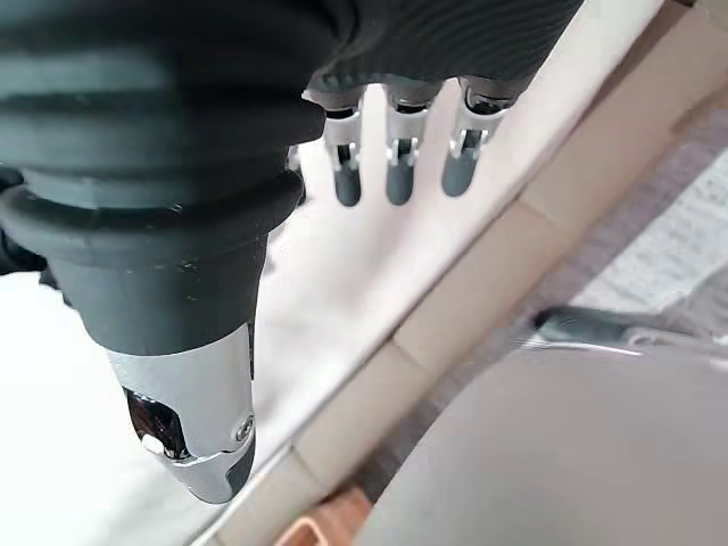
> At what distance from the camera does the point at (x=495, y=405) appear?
203 millimetres, roughly.
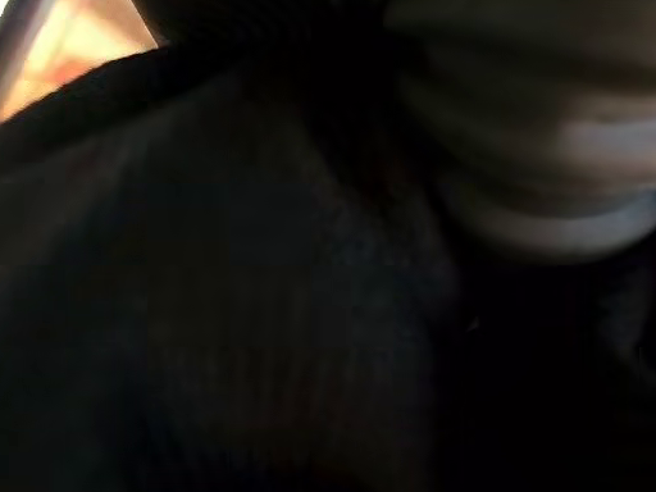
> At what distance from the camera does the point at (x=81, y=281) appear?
65 millimetres, roughly.
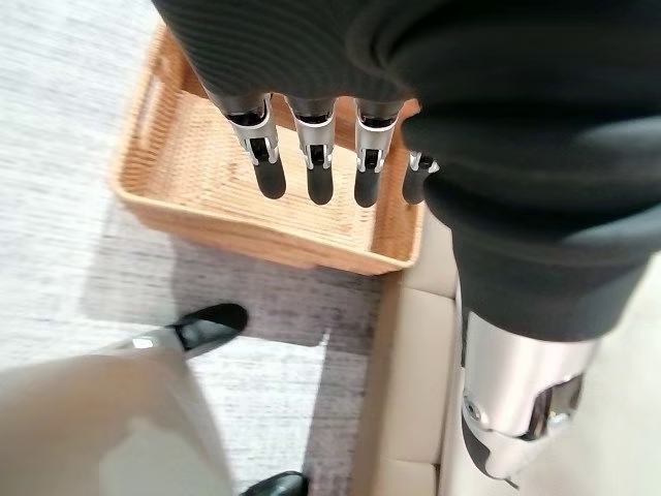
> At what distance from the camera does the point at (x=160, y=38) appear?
372 millimetres, roughly.
